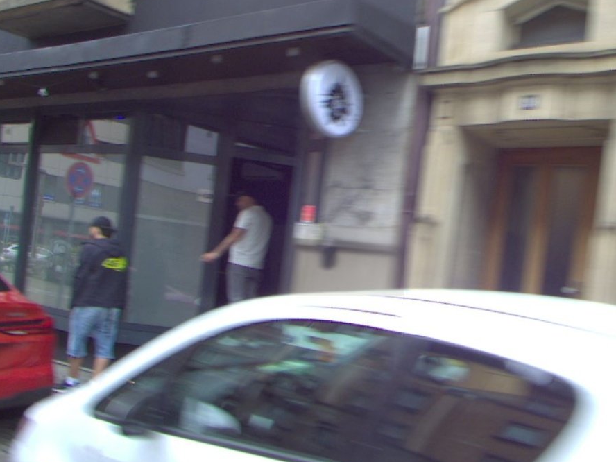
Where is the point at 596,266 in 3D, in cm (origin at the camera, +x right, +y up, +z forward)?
(196, -22, 441)

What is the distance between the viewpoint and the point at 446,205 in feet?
18.1

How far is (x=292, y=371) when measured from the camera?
324 cm

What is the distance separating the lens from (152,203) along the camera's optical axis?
844 cm

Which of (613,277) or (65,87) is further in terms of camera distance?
(65,87)

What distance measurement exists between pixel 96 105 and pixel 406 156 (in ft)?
15.0

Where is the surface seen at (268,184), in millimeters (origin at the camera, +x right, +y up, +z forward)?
(-686, 824, 13637)

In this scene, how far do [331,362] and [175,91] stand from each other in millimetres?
5635

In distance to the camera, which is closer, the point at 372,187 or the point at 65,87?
the point at 372,187

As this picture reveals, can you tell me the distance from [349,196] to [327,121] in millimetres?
706

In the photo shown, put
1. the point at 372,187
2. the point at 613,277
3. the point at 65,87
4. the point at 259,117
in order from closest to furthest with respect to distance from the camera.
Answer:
1. the point at 613,277
2. the point at 372,187
3. the point at 259,117
4. the point at 65,87

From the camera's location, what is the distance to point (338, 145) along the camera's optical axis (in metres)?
6.29

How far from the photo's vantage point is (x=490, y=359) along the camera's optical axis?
1.71 m

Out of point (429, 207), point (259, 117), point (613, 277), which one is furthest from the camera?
point (259, 117)

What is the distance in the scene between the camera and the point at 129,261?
773 centimetres

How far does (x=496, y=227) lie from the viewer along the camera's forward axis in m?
6.02

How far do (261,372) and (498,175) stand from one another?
3594mm

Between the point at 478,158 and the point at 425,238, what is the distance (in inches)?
36.7

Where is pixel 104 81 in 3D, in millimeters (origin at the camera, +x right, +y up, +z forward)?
(-2151, 1542, 8286)

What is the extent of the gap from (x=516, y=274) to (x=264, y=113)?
11.3ft

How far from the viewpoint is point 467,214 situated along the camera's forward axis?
574cm

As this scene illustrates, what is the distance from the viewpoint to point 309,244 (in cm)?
602

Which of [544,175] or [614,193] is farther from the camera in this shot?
[544,175]
